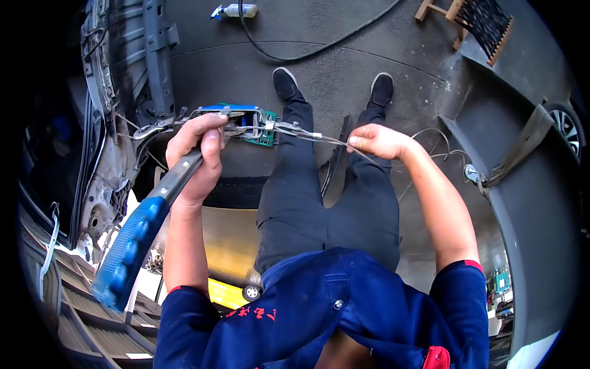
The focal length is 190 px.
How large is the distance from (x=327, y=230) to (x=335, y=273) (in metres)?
0.261

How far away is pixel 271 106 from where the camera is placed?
3.309 feet

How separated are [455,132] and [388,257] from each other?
705 mm

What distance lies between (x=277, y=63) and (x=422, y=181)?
2.814 ft

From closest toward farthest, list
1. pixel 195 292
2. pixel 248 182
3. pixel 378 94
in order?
pixel 195 292 < pixel 378 94 < pixel 248 182

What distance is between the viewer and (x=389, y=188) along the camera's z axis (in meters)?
0.590

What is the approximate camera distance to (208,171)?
0.693ft

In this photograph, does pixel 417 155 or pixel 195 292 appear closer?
pixel 195 292

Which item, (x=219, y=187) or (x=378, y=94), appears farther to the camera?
(x=219, y=187)

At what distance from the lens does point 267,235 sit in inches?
19.55

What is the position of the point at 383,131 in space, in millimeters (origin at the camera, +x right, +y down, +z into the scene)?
(161, -121, 357)

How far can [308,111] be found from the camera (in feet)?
2.671

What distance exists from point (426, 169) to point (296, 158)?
0.437 m

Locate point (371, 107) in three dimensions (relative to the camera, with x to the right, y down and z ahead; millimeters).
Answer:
(309, -391, 800)

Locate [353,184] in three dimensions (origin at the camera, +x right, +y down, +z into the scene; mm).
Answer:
(154, -18, 609)

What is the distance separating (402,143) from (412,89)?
686 millimetres

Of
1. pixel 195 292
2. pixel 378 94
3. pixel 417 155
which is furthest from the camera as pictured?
pixel 378 94

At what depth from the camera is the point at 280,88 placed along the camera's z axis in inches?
31.70

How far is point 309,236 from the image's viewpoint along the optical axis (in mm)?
459

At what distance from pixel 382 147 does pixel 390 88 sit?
613mm

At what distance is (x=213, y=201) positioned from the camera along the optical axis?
1.549 m

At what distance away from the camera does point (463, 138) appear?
25.09 inches
